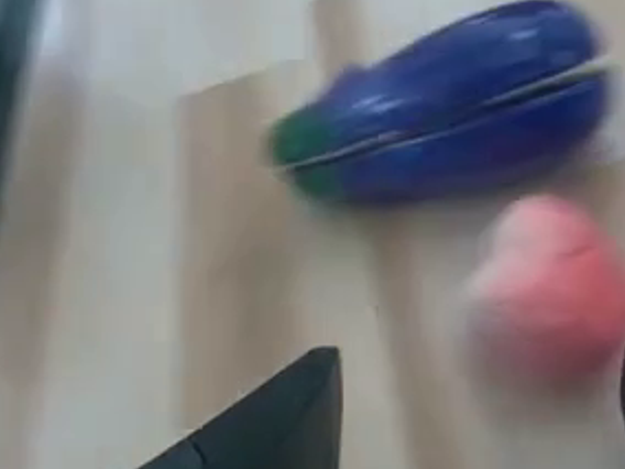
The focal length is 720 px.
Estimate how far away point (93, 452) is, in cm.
14.0
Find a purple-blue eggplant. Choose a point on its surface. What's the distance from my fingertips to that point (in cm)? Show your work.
Where the fingertips would meet: at (486, 370), depth ≈ 10.9 cm
Purple-blue eggplant: at (447, 97), depth ≈ 13.9 cm
Ahead = object depth - fingertip depth = 13.9 - 10.9 = 3.0 cm
Right of the fingertips ≈ -0.5 cm
Down from the fingertips ≈ -4.8 cm
Straight-line distance = sqrt(ahead^2 + right^2 + down^2) = sqrt(3.0^2 + (-0.5)^2 + (-4.8)^2) = 5.7 cm
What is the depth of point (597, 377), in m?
0.12
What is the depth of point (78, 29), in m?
0.24
